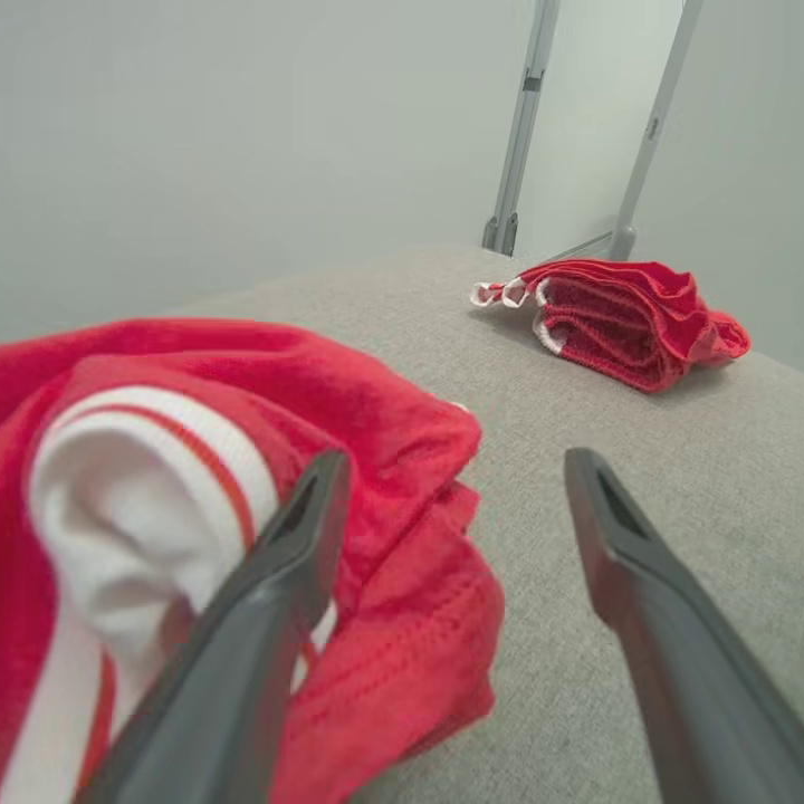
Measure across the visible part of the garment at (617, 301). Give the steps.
Real size ≈ 7.4 cm
Opposite edges: (590, 366), (634, 263)
Apparent size = sqrt((634 - 590)^2 + (366 - 263)^2) = 112 px
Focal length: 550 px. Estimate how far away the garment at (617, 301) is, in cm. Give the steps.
Depth = focal length * real size / apparent size = 550 * 7.4 / 112 = 36.3 cm
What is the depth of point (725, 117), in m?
1.011
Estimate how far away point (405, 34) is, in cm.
75.9
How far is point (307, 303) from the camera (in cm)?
39.7
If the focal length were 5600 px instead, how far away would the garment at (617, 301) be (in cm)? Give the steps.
Depth = focal length * real size / apparent size = 5600 * 7.4 / 112 = 370.0 cm
